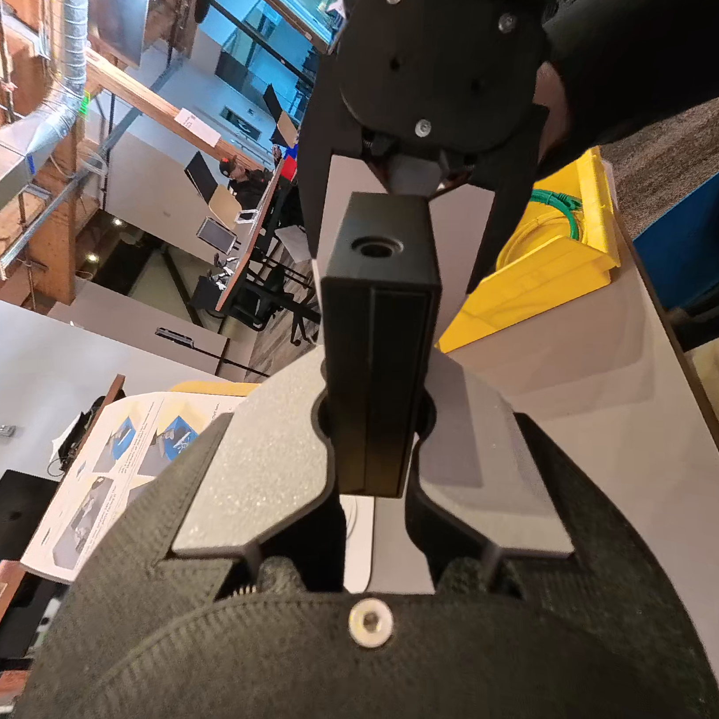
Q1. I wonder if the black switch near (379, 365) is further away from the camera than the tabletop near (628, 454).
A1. nope

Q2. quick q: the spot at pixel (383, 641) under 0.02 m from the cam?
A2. nope

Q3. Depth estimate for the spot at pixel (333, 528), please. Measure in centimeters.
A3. I'd estimate 7.6 cm.

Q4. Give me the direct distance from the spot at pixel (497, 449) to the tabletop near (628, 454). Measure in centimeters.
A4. That's roughly 28.4 cm.

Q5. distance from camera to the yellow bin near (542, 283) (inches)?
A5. Roughly 13.8 in from the viewpoint.

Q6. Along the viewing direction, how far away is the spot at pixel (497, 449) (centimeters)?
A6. I'd say 7.9 cm.

